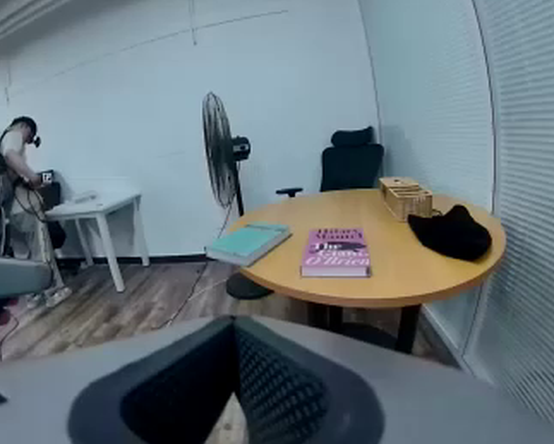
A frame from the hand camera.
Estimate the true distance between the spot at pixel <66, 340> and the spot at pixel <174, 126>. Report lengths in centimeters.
181 cm
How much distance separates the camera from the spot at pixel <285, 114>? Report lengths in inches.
77 in
